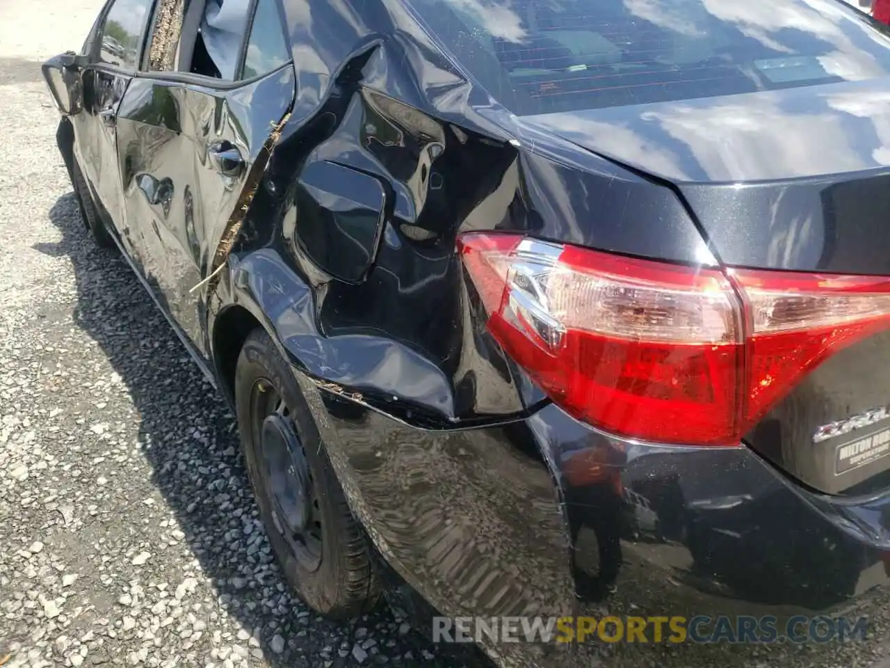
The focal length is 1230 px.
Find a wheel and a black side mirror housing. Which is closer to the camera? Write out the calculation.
Wheel: at (299, 487), depth ≈ 234.5 cm
Black side mirror housing: at (66, 81), depth ≈ 370.3 cm
Depths: 234.5 < 370.3
Closer to the camera: wheel
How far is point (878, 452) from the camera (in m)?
1.774
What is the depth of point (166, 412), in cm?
311.9
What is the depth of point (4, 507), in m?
2.768
